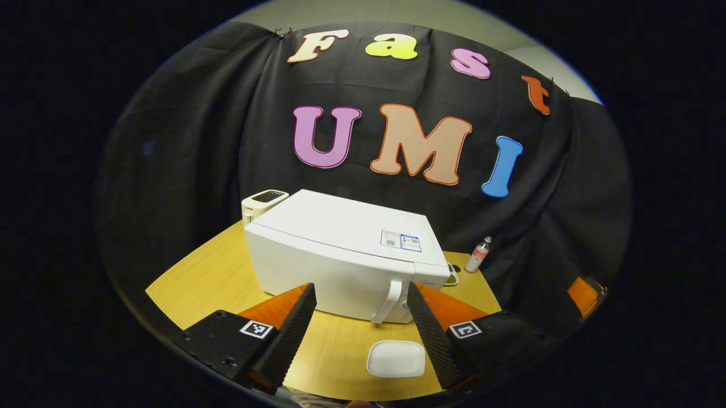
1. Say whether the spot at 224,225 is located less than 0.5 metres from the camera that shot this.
nope
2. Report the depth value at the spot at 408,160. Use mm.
Roughly 629 millimetres from the viewpoint.
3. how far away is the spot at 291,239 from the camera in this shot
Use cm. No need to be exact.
About 30 centimetres from the camera.
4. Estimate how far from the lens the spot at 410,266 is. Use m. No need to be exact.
The camera is 0.28 metres from the spot at 410,266.
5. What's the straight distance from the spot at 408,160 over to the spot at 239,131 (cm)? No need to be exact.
I get 86 centimetres.
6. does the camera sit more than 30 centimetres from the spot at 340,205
yep
